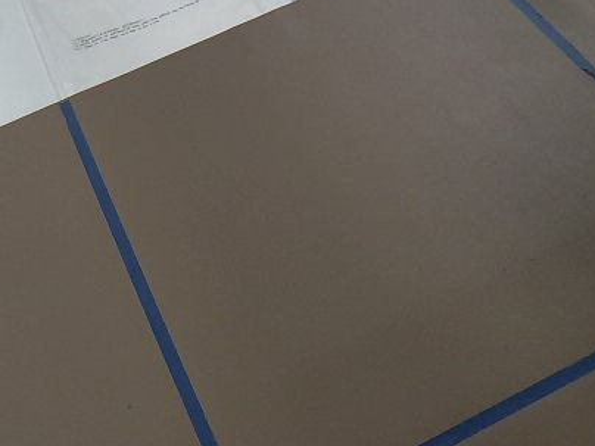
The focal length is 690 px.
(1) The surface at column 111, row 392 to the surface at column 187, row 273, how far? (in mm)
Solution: The distance is about 102 mm.
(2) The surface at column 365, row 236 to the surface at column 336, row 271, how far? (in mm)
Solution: The distance is about 37 mm.
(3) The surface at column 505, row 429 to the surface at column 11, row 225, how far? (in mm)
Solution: The distance is about 396 mm.
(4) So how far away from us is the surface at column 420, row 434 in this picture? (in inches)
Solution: It's roughly 17.3 in from the lens.
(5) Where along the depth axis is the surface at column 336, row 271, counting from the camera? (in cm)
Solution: Depth: 50.0 cm.
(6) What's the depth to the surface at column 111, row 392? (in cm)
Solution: Maybe 46.4 cm.
